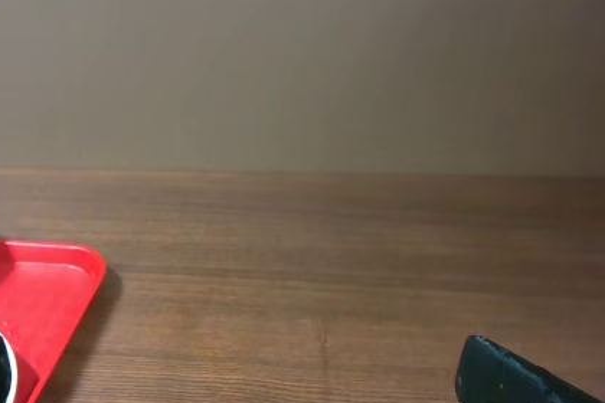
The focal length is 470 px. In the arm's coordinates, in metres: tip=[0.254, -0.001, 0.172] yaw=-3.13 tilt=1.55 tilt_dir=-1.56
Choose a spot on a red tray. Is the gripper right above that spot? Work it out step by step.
Red tray: pixel (43, 281)
Where the gripper would land: below the picture
Offset right in the picture ≈ -0.167 m
Offset up in the picture ≈ 0.261 m
Picture right, in the arm's axes = (cos(yaw), sin(yaw)) = (cos(-3.13), sin(-3.13)) = (-1.000, -0.012)
Picture up, in the arm's axes = (-sin(yaw), cos(yaw)) = (0.012, -1.000)
Move = offset right * picture right + offset up * picture up = -0.167 * (-1.000, -0.012) + 0.261 * (0.012, -1.000) = (0.170, -0.259) m
Target = tip + move = (0.254, -0.001) + (0.170, -0.259) = (0.424, -0.260) m
Length of the move = sqrt(0.170^2 + (-0.259)^2) = 0.310 m
Lined up (within 0.02 m)? 0.310 >= 0.02, so no
